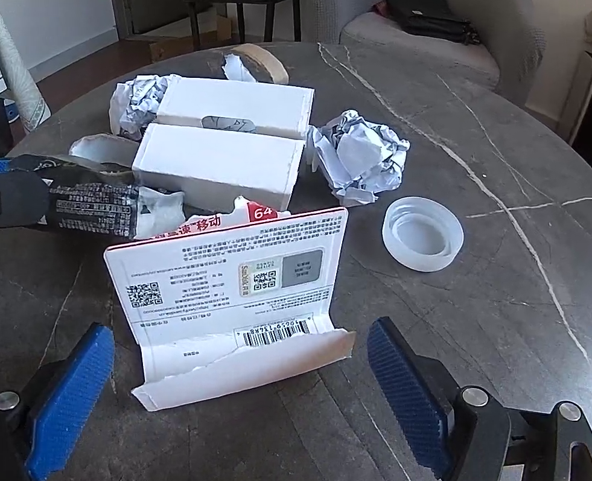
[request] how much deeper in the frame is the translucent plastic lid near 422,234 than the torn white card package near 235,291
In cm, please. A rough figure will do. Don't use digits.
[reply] six centimetres
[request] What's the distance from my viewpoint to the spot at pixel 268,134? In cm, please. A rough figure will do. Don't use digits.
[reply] seventeen centimetres
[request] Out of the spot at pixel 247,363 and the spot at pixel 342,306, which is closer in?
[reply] the spot at pixel 247,363
